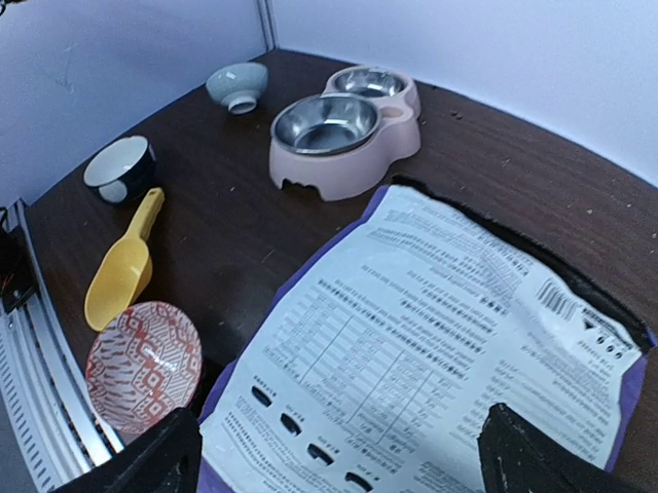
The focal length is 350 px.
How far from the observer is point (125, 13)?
1.677 feet

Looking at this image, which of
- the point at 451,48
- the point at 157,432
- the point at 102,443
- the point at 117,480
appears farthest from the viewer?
the point at 451,48

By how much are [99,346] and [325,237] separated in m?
0.256

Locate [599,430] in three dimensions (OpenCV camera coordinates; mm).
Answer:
(157, 111, 143)

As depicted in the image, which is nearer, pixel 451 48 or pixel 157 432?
pixel 157 432

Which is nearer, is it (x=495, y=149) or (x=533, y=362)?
(x=533, y=362)

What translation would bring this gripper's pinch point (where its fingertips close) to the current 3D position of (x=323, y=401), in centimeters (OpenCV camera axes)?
(-0.8, 3.7, 9.8)

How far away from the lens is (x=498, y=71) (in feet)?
1.683

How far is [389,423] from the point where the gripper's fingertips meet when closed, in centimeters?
9.8

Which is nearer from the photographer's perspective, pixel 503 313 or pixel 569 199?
pixel 503 313

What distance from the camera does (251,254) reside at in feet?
1.227

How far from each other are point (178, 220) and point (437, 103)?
453 mm

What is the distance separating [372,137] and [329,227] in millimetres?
121

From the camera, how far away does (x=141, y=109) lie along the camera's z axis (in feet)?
2.150

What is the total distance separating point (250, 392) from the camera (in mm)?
214

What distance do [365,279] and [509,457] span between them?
0.503 ft

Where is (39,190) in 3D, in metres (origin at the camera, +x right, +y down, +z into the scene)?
(-0.610, -0.111, 0.536)

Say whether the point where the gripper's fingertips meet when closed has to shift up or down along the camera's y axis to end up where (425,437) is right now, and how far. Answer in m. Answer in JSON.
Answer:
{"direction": "down", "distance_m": 0.050}

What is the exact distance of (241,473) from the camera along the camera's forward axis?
0.637ft

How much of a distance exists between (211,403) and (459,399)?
0.170m

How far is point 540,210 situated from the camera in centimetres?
38.0

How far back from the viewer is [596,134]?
451 mm

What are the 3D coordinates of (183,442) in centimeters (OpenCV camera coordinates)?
(-4.3, 5.7, 8.2)

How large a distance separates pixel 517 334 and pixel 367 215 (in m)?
0.142

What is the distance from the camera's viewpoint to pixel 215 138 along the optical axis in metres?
0.532

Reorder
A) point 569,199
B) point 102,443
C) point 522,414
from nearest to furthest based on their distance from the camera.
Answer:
point 522,414, point 102,443, point 569,199

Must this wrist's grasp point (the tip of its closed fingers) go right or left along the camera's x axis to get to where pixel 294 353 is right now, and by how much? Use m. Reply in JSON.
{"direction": "left", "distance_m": 0.026}
